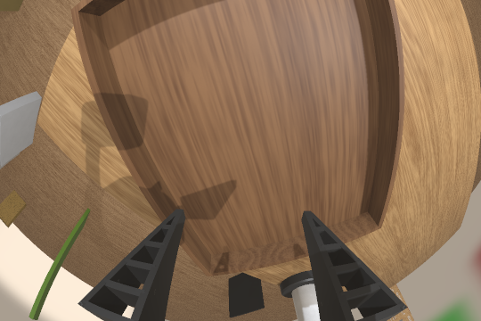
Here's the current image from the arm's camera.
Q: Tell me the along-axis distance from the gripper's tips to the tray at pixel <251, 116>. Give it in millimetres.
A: Something like 75 mm.
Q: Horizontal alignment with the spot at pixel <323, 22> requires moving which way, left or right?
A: Right, judging by the image.
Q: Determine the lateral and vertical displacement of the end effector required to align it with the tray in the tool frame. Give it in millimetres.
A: 6 mm right and 38 mm up should do it.
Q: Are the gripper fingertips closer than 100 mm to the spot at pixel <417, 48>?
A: No
